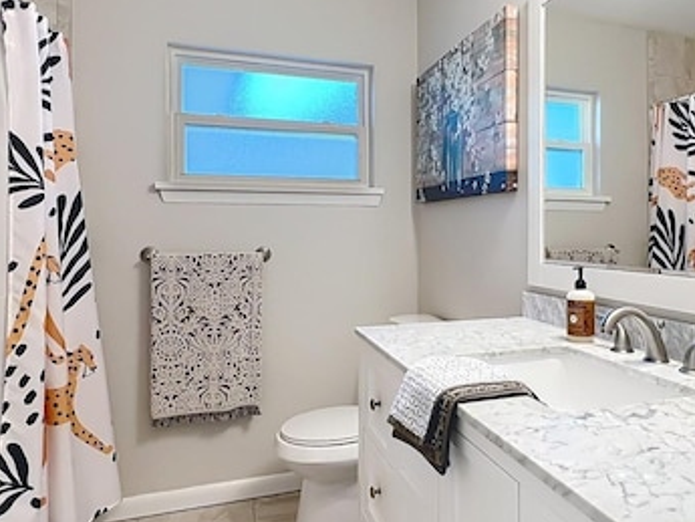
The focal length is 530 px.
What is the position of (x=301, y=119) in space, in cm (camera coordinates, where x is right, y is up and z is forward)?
(-19, 66, 252)

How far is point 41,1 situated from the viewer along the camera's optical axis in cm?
224

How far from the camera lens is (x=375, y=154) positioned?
8.27ft

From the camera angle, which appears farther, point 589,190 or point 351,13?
point 351,13

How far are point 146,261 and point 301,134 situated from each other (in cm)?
85

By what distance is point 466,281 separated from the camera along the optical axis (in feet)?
6.71

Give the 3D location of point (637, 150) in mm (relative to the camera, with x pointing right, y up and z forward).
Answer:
(692, 264, 1160)

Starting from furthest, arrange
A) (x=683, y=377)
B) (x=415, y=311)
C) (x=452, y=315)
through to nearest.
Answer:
(x=415, y=311) > (x=452, y=315) > (x=683, y=377)

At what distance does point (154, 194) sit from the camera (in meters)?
2.36

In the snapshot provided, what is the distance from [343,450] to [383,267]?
3.05 feet

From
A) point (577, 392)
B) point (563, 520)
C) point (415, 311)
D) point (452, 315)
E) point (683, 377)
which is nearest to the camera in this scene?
point (563, 520)

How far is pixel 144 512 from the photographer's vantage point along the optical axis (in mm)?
2375

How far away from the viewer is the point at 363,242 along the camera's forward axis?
253 cm

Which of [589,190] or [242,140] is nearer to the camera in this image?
[589,190]

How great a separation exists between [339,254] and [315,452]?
36.4 inches

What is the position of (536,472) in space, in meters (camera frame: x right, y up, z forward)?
(0.22, -0.24, 0.59)

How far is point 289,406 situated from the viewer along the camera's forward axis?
2.48 metres

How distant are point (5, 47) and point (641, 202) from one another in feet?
6.32

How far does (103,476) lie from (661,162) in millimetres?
2138

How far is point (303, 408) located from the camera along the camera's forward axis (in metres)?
2.50

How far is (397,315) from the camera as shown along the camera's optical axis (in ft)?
8.45

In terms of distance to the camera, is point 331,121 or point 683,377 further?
point 331,121

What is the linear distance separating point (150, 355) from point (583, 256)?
177 centimetres
